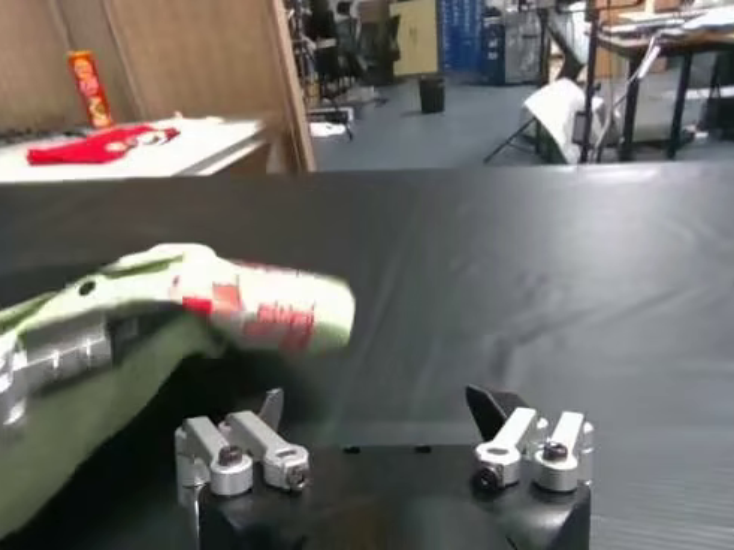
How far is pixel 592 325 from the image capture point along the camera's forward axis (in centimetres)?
31.8

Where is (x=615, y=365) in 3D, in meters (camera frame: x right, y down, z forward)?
(0.141, 0.052, 0.283)

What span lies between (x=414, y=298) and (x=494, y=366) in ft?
0.317

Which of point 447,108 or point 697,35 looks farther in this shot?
point 447,108

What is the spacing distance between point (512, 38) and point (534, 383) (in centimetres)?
624.3

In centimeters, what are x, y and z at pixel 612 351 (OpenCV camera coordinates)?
(14.4, 4.5, 29.2)

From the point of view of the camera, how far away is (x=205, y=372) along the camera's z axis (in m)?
0.321

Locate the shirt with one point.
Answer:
(172, 320)

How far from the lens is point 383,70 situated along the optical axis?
6.726 meters

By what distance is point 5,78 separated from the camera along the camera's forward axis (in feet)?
5.356

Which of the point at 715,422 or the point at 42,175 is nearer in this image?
the point at 715,422

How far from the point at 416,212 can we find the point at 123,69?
1.398 meters

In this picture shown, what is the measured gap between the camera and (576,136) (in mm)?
3115

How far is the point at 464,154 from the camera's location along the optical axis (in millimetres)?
3604

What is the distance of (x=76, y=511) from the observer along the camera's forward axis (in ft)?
0.764

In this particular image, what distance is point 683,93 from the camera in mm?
2914

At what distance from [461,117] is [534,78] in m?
1.625

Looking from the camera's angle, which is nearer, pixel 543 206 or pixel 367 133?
pixel 543 206
